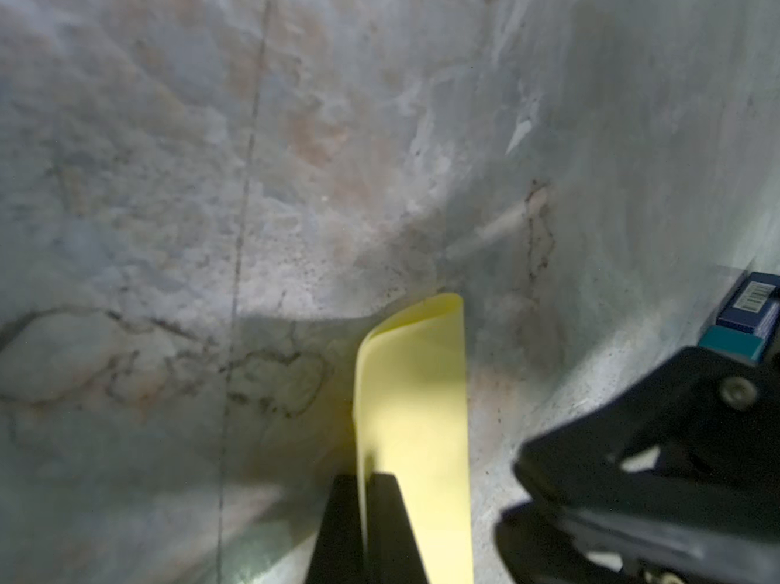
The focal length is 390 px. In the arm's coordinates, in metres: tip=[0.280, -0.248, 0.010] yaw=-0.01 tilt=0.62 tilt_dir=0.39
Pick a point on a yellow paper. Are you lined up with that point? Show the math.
Yellow paper: at (417, 400)
Spot straight below the gripper: (353, 480)
Error right in the image ≈ 0.019 m
Error up in the image ≈ 0.015 m
Image right, in the arm's axes = (cos(yaw), sin(yaw)) = (cos(-0.01), sin(-0.01)) = (1.000, -0.010)
Image up, in the arm's axes = (-sin(yaw), cos(yaw)) = (0.010, 1.000)
Move = error right · image right + error up · image up = 0.019 · (1.000, -0.010) + 0.015 · (0.010, 1.000) = (0.019, 0.015) m
Target = tip + move = (0.280, -0.248) + (0.019, 0.015) = (0.299, -0.233) m
Length of the move = √(0.019² + 0.015²) = 0.024 m
Lined up (within 0.02 m)? 0.024 ≥ 0.02, so no
